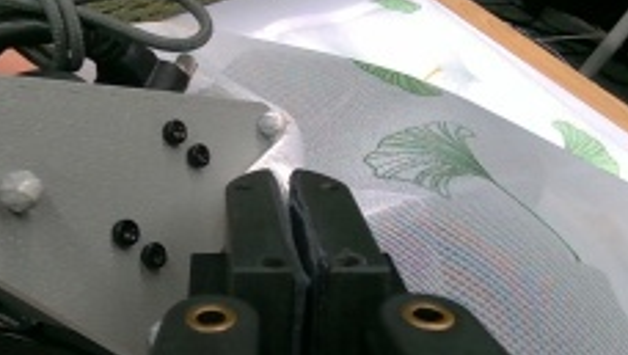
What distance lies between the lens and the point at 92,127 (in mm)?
93

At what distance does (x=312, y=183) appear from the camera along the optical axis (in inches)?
4.39

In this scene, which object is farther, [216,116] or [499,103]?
[499,103]

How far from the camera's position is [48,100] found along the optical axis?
8.7 cm

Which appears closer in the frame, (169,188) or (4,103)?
(4,103)

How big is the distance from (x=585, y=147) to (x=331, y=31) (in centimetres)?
17.0

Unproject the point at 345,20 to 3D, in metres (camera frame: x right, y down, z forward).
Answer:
(0.020, -0.105, 0.406)

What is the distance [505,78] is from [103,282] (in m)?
0.369

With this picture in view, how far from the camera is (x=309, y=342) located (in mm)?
82

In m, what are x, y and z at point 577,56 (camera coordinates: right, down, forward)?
(0.733, -0.342, 1.806)

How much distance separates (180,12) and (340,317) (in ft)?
1.022

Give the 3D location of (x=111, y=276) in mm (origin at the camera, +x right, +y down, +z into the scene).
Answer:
(-33, 16, 95)

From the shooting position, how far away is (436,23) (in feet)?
1.436

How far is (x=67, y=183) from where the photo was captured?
0.292ft

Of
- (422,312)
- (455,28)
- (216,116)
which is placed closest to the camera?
(422,312)

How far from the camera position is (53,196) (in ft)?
0.286

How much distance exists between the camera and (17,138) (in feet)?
0.274

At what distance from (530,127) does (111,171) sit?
332 mm

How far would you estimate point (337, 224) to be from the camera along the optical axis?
0.301 ft

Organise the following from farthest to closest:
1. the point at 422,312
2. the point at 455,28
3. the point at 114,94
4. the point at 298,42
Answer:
the point at 455,28, the point at 298,42, the point at 114,94, the point at 422,312

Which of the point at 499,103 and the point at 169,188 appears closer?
the point at 169,188

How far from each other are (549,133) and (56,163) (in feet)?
1.147

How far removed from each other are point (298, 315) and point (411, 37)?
0.361m
